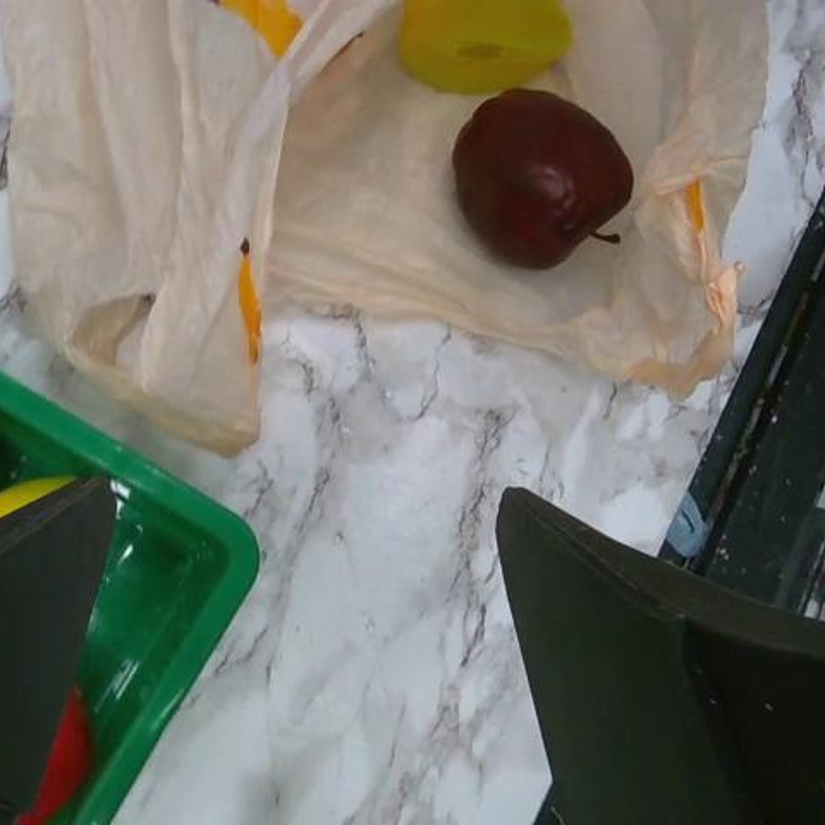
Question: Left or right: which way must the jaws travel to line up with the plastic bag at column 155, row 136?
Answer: left

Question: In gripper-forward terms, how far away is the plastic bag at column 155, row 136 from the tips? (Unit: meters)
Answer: 0.166m

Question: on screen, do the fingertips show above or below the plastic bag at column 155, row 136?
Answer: below

